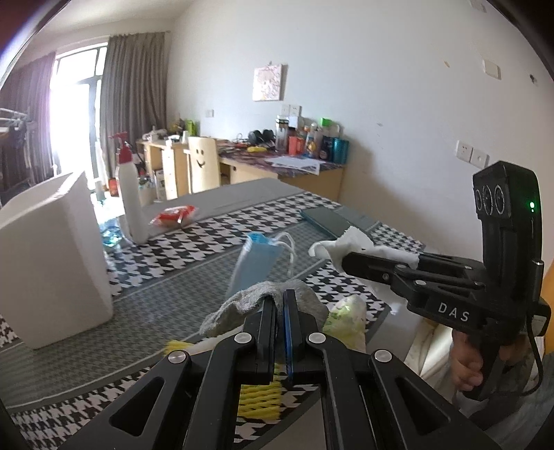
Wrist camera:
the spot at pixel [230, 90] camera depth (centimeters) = 158
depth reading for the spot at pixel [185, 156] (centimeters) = 159
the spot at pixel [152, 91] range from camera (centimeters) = 238
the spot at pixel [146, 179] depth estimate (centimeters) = 208
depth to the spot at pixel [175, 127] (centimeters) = 227
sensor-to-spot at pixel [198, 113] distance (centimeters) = 206
